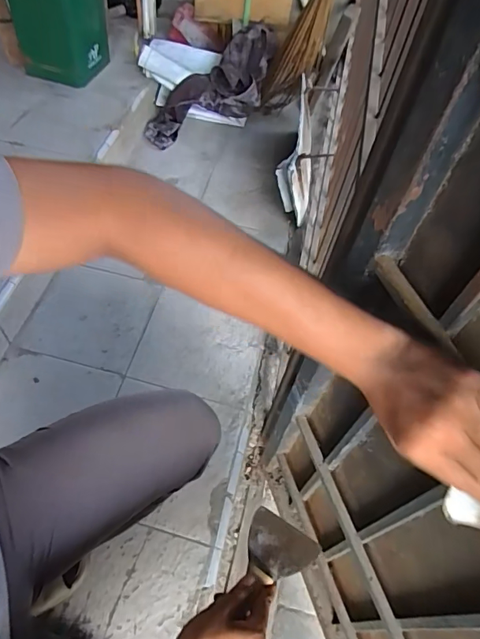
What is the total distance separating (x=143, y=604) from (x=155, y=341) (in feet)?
1.80

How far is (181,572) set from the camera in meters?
0.81

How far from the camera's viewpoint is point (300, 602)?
0.95 m

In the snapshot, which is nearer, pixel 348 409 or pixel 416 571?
pixel 416 571

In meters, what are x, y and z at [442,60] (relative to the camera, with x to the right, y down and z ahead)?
(0.143, -0.185, 0.337)

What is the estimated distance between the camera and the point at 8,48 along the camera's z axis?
4.659 feet

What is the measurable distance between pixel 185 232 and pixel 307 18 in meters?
1.35

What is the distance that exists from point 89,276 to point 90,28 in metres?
0.80

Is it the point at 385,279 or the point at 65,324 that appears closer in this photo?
the point at 385,279

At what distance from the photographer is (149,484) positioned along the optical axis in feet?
1.99

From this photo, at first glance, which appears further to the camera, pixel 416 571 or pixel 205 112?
pixel 205 112

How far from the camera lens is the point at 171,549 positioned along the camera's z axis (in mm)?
824

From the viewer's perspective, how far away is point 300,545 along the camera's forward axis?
0.58 m

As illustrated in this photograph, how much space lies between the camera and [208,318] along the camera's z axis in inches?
44.23

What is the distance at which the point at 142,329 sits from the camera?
107.8cm

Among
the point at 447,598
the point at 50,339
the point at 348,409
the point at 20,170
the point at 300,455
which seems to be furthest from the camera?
the point at 50,339

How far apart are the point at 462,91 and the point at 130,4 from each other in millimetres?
1710

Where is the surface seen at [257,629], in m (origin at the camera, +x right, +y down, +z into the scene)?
(0.017, 0.333, 0.468)

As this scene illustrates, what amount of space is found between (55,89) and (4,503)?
133.3 centimetres

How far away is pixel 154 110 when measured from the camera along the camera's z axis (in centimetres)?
151.4

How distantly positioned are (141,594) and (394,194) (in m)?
0.78

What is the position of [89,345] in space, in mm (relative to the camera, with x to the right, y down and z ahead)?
(-369, 64, 1044)

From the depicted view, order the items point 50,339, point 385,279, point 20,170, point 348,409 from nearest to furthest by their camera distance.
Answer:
point 20,170, point 385,279, point 348,409, point 50,339
